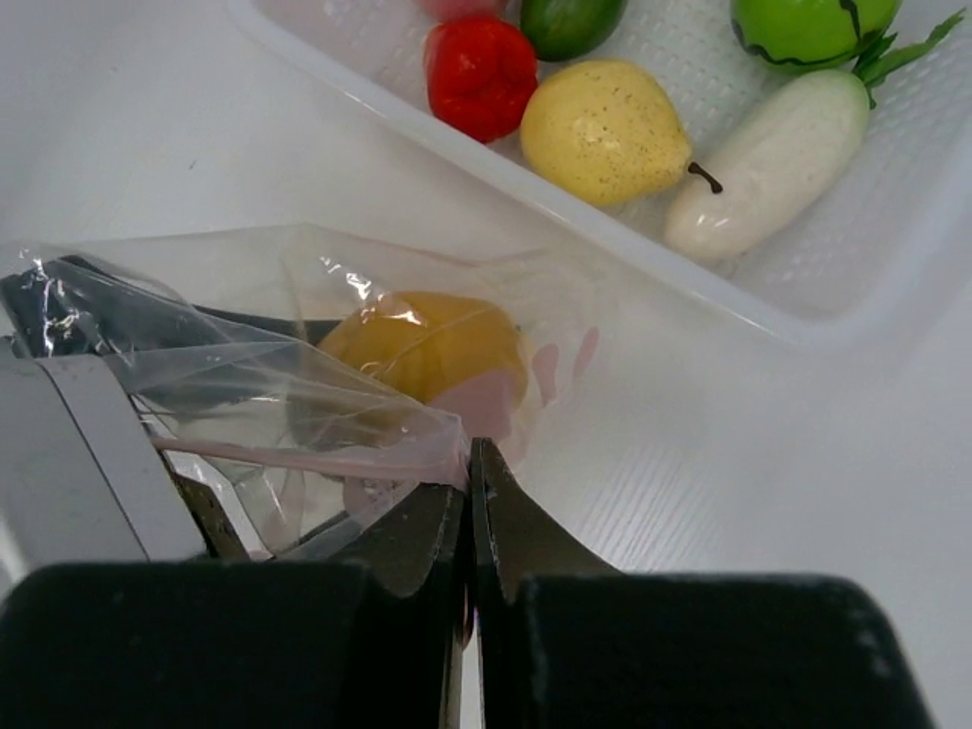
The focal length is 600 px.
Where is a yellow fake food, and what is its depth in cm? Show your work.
Position in the image: (602, 135)
Endpoints: (568, 69), (632, 198)
Apparent size = sqrt((632 - 568)^2 + (198 - 69)^2) = 144 px
Physical size ≈ 7.5 cm
Distance from the camera = focal length * physical size / apparent size = 600 * 7.5 / 144 = 31.2 cm
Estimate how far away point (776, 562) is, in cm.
34.9
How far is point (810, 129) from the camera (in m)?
0.306
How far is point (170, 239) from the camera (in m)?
0.376
